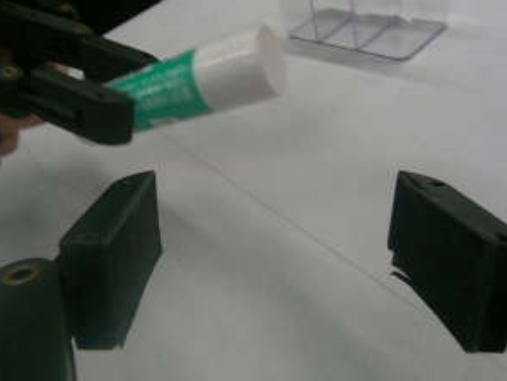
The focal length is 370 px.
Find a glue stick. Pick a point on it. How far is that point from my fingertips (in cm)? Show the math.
Where the fingertips would meet: at (271, 197), depth ≈ 11.2 cm
Glue stick: at (226, 76), depth ≈ 13.3 cm
Forward = object depth - fingertip depth = 13.3 - 11.2 = 2.1 cm
Right of the fingertips ≈ -1.4 cm
Down from the fingertips ≈ -4.2 cm
Distance = sqrt(forward^2 + right^2 + down^2) = sqrt(2.1^2 + (-1.4)^2 + (-4.2)^2) = 4.9 cm
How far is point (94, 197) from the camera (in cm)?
27.1
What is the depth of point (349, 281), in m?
0.168
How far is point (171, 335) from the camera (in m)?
0.176
